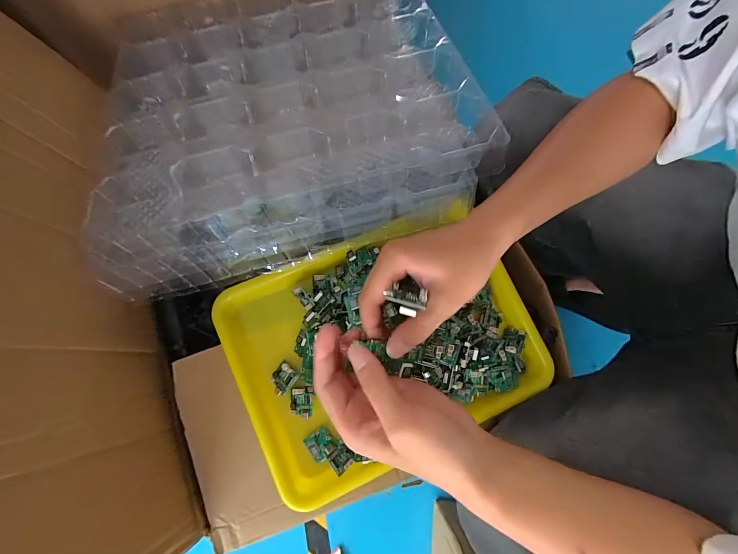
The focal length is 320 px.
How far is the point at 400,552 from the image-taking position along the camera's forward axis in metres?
0.719

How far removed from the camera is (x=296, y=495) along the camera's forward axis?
0.332 metres

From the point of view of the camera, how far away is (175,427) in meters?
0.375

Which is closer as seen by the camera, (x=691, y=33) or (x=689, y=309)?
(x=691, y=33)

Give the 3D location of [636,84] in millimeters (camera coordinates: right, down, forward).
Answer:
(235, -169, 280)

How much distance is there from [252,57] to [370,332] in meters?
0.378

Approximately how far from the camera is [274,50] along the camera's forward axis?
0.390 metres

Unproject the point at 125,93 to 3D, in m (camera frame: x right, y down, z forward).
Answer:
(-0.294, -0.222, 0.386)

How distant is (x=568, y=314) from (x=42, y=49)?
0.951 meters

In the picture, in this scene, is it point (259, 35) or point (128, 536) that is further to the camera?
point (259, 35)

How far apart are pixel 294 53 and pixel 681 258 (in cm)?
54.9

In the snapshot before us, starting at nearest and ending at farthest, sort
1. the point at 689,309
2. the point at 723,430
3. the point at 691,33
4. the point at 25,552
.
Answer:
the point at 25,552 < the point at 691,33 < the point at 723,430 < the point at 689,309

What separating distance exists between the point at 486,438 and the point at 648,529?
120 millimetres

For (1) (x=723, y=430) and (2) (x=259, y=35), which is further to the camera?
(2) (x=259, y=35)

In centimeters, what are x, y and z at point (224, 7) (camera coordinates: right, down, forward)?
(-20.5, -38.1, 45.1)

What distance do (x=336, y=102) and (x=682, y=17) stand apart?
0.322 m

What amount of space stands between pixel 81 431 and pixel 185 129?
317 millimetres

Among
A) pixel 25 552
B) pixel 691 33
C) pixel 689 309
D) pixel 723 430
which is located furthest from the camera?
pixel 689 309

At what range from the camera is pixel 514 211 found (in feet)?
0.849

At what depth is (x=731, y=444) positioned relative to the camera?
294mm

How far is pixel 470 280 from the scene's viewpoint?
0.247 meters

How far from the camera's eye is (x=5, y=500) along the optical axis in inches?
8.40

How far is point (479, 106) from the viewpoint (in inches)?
12.78
